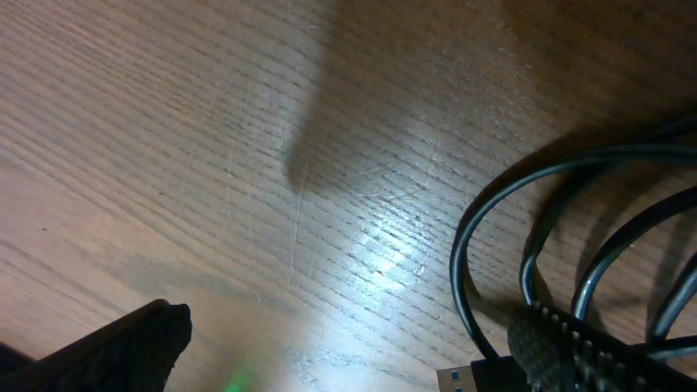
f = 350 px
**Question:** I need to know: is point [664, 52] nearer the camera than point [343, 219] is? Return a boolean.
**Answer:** True

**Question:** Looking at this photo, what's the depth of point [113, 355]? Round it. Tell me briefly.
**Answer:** The z-distance from the camera to point [113, 355] is 7 cm.

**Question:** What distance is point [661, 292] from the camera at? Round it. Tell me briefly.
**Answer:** Along the camera's viewing axis, point [661, 292] is 11 cm out.

